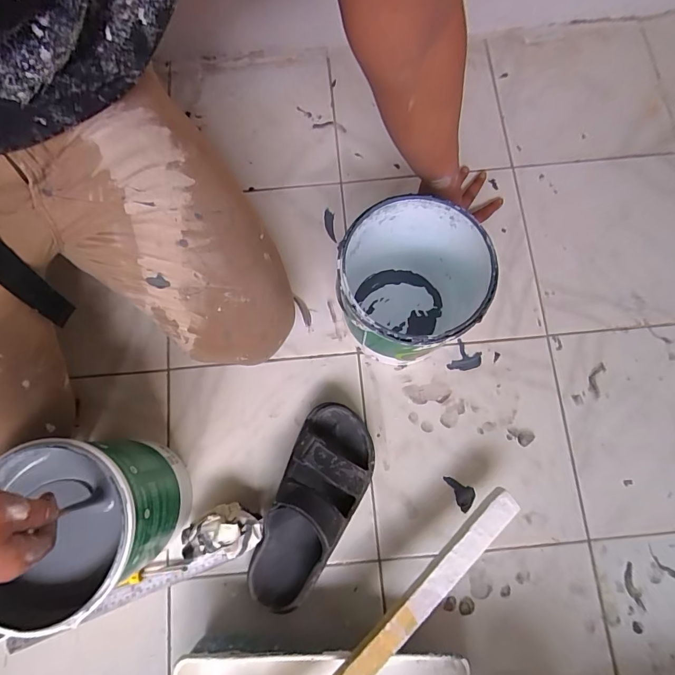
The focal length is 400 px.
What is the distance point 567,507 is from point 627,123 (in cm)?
66.8

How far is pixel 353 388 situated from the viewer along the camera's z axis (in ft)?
2.09

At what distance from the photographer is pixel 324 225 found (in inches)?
27.34

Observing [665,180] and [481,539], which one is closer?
[481,539]

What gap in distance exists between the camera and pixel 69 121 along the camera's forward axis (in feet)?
1.10

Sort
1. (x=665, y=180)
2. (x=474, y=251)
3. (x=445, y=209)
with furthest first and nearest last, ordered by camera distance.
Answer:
(x=665, y=180), (x=474, y=251), (x=445, y=209)

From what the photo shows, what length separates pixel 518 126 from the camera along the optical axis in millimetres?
743

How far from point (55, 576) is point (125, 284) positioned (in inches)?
13.10

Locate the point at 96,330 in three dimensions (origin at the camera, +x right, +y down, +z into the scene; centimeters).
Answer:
(-39.1, -1.2, 65.8)

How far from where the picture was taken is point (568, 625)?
55.5 cm

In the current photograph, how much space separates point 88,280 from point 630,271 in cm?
88.9

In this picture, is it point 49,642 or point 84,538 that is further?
point 49,642

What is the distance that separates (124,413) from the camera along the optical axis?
2.067 ft

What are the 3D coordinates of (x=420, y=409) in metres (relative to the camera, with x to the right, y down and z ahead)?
(0.129, 0.112, 0.628)

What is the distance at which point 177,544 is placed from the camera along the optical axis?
0.58 meters

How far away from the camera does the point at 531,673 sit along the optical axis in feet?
1.79

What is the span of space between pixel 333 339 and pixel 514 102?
55.9 cm

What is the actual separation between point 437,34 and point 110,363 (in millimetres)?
619

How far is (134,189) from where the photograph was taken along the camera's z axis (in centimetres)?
42.1

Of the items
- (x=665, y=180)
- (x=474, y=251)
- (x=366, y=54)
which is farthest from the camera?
(x=665, y=180)

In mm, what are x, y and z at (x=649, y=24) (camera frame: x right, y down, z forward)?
(565, -566, 732)

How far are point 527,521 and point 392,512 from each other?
195mm

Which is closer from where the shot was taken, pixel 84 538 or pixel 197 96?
pixel 84 538
